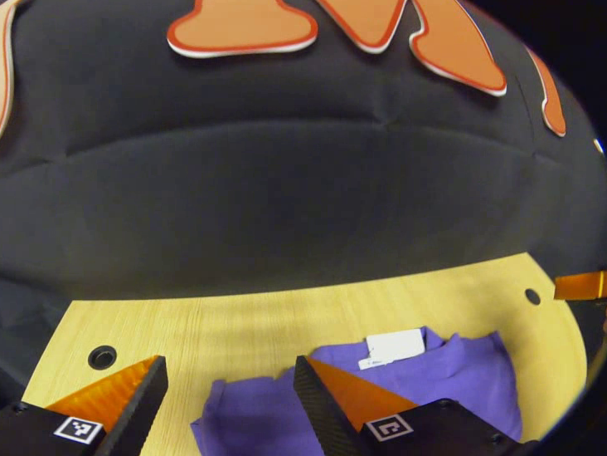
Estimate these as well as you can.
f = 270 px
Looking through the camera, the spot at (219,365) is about 30cm away.
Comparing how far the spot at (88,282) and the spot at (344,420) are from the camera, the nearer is the spot at (344,420).
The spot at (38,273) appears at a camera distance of 29cm.
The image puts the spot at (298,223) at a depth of 34cm.
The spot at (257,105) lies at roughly 23cm from the camera.
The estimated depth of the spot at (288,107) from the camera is 24cm.
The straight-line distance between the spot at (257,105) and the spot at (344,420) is 27cm.
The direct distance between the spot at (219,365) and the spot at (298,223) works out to 24cm.
